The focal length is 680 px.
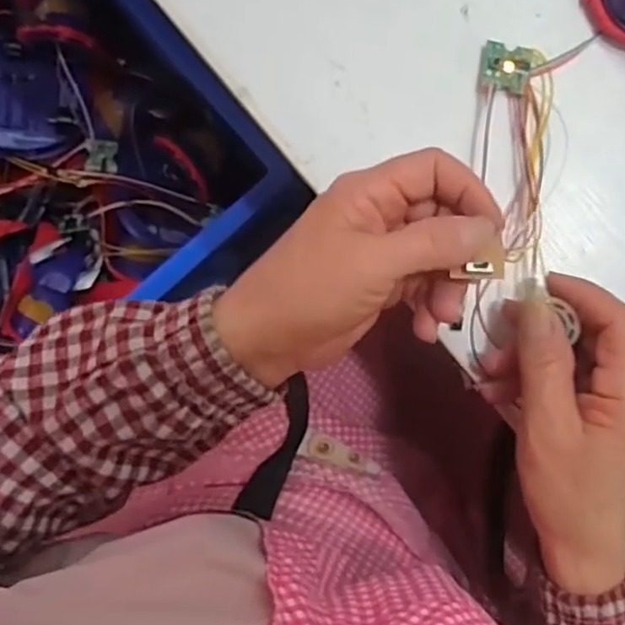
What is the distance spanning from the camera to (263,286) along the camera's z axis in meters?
0.285

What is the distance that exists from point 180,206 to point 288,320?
1.071 feet

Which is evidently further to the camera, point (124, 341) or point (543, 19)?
point (543, 19)

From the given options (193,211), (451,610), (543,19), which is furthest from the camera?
(193,211)

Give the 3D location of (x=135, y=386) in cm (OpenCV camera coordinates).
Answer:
(-7.0, 3.0, 29.2)

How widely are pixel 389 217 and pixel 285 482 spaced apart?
21.0 centimetres

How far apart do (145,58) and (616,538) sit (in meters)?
0.502

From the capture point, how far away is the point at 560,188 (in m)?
0.339

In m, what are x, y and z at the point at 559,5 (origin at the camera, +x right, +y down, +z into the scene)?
(0.129, -0.160, 0.333)

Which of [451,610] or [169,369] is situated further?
[169,369]

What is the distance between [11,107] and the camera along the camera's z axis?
0.586 meters

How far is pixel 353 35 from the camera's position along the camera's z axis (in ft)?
1.142

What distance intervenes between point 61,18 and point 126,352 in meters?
0.369

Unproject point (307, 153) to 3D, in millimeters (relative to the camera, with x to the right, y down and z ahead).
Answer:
(-1, -82, 351)

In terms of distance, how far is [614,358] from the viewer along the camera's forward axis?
27.8 centimetres

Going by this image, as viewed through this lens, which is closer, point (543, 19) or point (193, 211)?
point (543, 19)

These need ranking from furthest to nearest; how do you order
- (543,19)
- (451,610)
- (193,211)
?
(193,211), (543,19), (451,610)

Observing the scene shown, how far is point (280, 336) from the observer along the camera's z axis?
11.19 inches

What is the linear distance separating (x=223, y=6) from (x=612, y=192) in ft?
0.730

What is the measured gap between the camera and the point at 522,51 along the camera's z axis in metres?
0.334

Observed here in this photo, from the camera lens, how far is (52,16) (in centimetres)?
54.5

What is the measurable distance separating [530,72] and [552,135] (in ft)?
0.111

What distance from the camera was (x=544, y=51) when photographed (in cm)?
33.4
